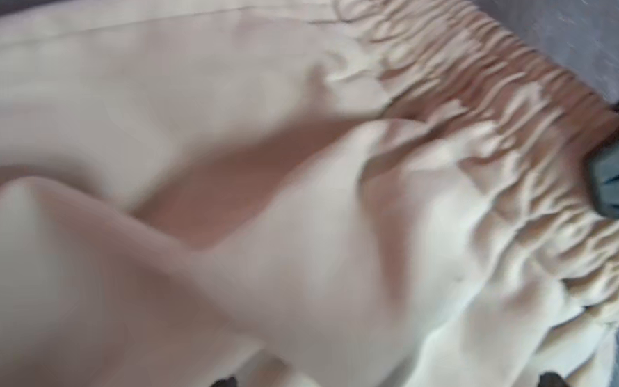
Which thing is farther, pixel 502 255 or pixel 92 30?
pixel 92 30

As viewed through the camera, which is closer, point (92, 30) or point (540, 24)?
point (92, 30)

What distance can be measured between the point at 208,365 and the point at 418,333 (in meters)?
0.067

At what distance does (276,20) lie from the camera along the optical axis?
14.7 cm

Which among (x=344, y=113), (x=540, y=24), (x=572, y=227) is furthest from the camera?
(x=540, y=24)

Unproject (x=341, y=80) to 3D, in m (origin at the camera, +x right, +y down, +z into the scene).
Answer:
(0.011, -0.033, 0.142)

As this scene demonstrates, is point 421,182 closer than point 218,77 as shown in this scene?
Yes

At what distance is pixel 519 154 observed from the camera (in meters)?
0.122

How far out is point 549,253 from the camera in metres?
0.119

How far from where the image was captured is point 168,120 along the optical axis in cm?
15.2

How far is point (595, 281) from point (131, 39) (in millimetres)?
147

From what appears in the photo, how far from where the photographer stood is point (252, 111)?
14.7 cm

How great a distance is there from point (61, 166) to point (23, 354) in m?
0.050

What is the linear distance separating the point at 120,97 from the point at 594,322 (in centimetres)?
15.0

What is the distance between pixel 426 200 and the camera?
12.1 centimetres

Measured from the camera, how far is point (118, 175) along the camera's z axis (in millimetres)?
156

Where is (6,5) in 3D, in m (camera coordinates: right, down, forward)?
(-0.110, -0.066, 0.188)

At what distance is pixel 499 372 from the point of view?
0.398ft

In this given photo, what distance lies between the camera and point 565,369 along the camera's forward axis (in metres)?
0.128

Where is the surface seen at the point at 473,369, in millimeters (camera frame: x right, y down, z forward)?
(43, 42, 122)

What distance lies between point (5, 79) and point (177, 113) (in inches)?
1.88

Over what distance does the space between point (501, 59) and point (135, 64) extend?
4.36 inches

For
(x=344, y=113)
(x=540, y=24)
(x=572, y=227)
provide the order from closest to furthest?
(x=572, y=227) → (x=344, y=113) → (x=540, y=24)
